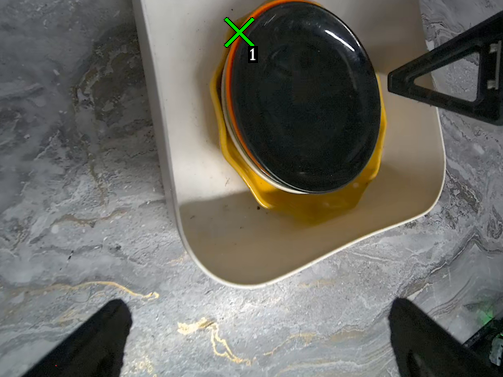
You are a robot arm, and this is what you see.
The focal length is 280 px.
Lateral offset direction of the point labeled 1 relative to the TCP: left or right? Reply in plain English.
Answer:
From the hand's current position, the point labeled 1 is to the left.
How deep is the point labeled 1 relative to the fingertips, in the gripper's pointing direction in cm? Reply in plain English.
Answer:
Ignoring sideways offset, the point labeled 1 is ahead of the fingertips along the approach axis by 16.7 cm.
